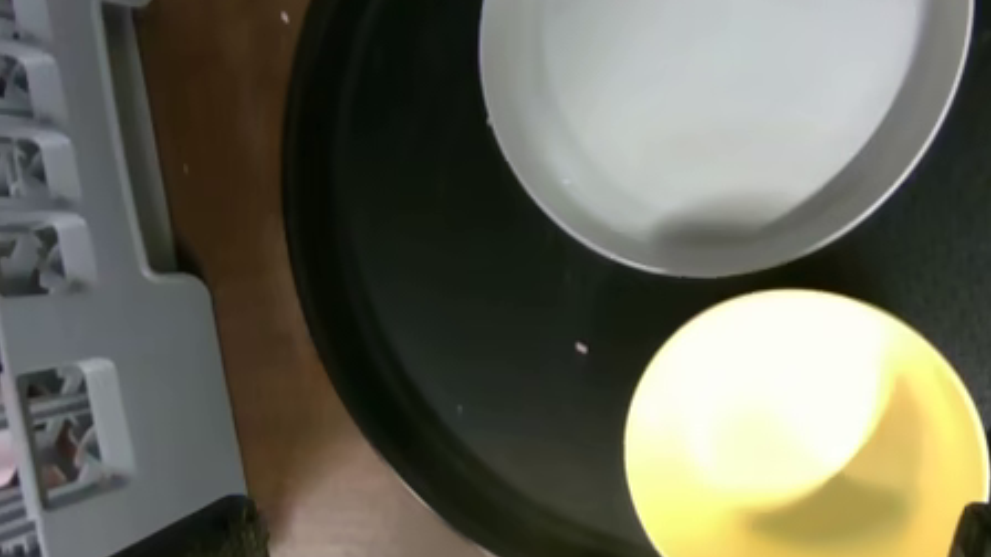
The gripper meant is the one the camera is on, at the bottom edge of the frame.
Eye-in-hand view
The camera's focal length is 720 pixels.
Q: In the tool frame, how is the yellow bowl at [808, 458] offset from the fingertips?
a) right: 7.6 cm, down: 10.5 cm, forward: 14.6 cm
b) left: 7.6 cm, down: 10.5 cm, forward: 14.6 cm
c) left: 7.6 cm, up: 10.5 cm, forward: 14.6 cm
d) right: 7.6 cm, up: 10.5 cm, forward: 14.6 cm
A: a) right: 7.6 cm, down: 10.5 cm, forward: 14.6 cm
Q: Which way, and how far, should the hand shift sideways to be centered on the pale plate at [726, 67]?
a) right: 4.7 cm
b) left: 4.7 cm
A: a) right: 4.7 cm
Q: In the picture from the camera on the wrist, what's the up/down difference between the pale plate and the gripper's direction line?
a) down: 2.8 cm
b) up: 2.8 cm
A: b) up: 2.8 cm
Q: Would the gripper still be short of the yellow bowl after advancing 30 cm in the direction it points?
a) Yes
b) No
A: b) No
